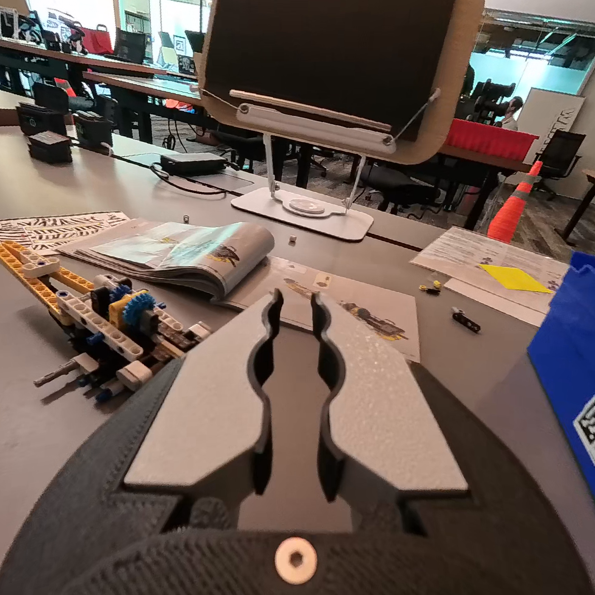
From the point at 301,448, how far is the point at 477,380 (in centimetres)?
17.7

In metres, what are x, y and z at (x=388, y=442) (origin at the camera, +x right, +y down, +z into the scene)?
(0.019, 0.031, 0.070)

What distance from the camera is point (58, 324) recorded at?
9.96 inches

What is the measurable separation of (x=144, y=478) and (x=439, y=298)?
16.04 inches

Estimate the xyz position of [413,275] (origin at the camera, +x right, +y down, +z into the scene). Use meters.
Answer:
(0.155, -0.028, 0.458)

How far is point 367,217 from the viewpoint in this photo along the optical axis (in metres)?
0.64

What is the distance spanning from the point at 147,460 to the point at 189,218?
45.4 centimetres

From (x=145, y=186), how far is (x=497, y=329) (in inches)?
21.84

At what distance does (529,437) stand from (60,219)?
1.719 feet

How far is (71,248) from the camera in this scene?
1.174ft

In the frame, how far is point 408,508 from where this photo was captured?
59 millimetres

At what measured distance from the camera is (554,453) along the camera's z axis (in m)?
0.23

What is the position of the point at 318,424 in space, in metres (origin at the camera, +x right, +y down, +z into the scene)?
(0.014, 0.085, 0.220)

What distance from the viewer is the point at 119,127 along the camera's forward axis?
2527 mm

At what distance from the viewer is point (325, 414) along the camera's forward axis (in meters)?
0.08

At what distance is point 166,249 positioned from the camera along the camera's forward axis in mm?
377

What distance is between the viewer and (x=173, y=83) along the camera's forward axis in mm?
2534
